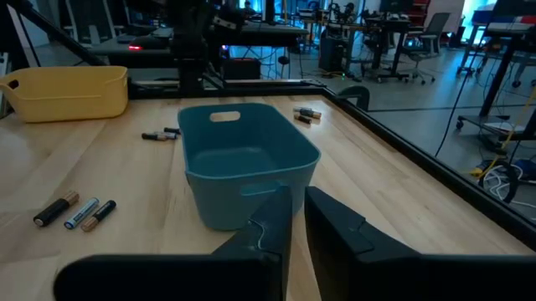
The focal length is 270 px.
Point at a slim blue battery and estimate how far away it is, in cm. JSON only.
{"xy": [92, 203], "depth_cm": 31.4}
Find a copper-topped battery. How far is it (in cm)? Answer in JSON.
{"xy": [53, 211], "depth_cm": 29.6}
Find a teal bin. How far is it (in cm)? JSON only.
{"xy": [249, 155], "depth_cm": 43.7}
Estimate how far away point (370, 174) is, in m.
0.41
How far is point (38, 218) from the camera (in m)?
0.28
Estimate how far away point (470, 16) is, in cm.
473.8
